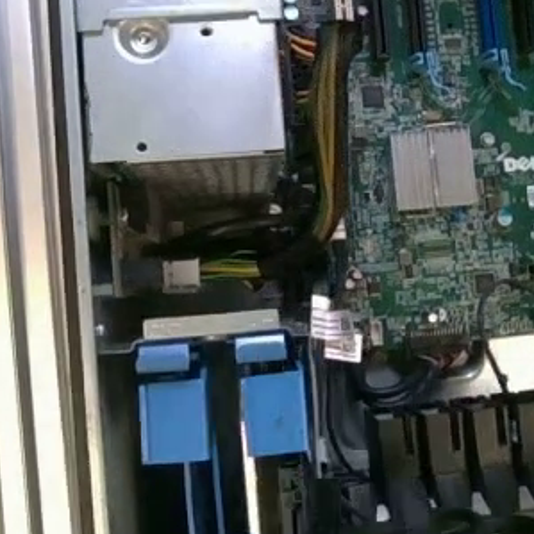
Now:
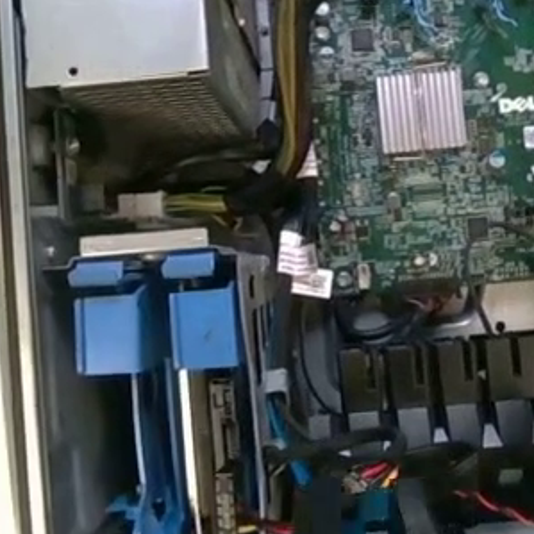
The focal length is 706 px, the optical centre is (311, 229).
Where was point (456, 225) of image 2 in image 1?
[464, 281]
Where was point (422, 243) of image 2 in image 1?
[432, 299]
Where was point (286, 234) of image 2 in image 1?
[317, 299]
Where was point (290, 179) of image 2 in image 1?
[325, 244]
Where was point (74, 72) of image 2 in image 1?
[142, 148]
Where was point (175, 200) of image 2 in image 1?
[210, 267]
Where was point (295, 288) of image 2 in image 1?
[327, 353]
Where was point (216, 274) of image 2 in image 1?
[288, 357]
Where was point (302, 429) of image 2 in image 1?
[345, 500]
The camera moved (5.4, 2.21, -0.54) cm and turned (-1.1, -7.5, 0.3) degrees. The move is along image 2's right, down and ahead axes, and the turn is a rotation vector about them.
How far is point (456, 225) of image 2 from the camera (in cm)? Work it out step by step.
In image 1: (464, 281)
Lens distortion: small
Corrected for the turn = (464, 281) rotated by (1.1, 7.5, -0.3) degrees = (564, 268)
Parallax in x = 564 - 456 = 108 px
Pixels from centre = 564 - 311 = 253 px
Depth = (focal length · move right - pixels from centre · move ahead) / parallax = (706 · 5.4 - 253 · (-0.54)) / 108 = (3812.4 - (-136.62)) / 108 = 3949.02 / 108 = 36.6 cm
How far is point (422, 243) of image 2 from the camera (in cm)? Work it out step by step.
In image 1: (432, 299)
Lens distortion: small
Corrected for the turn = (432, 299) rotated by (1.1, 7.5, -0.3) degrees = (530, 286)
Parallax in x = 530 - 422 = 108 px
Pixels from centre = 530 - 311 = 219 px
Depth = (focal length · move right - pixels from centre · move ahead) / parallax = (706 · 5.4 - 219 · (-0.54)) / 108 = (3812.4 - (-118.26)) / 108 = 3930.66 / 108 = 36.4 cm
